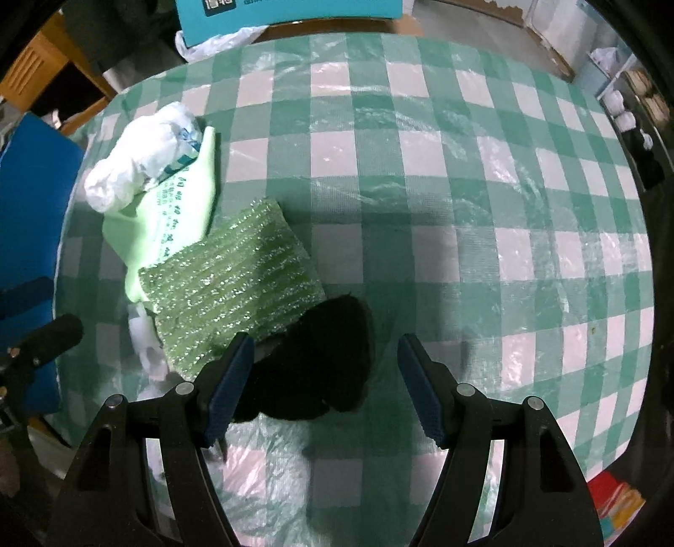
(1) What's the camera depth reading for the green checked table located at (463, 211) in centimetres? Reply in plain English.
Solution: The distance from the camera to the green checked table located at (463, 211) comes out to 14.5 centimeters.
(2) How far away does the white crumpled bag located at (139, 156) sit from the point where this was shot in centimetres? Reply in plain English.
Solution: The distance from the camera to the white crumpled bag located at (139, 156) is 12.0 centimeters.
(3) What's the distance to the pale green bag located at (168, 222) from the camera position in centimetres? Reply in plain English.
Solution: Along the camera's viewing axis, the pale green bag located at (168, 222) is 15.4 centimeters out.
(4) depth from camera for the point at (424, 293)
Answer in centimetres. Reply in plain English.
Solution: Seen from the camera, the point at (424, 293) lies at a depth of 14.2 centimeters.
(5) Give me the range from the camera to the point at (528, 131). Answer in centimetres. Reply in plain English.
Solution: The point at (528, 131) lies at roughly 14.1 centimeters from the camera.
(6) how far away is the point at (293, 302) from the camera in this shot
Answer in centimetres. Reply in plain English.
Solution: The estimated depth of the point at (293, 302) from the camera is 13.9 centimeters.
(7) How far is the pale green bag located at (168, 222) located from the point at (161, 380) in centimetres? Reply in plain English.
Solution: The point at (161, 380) lies at a distance from the pale green bag located at (168, 222) of about 10.9 centimeters.
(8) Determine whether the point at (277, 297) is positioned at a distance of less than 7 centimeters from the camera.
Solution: No
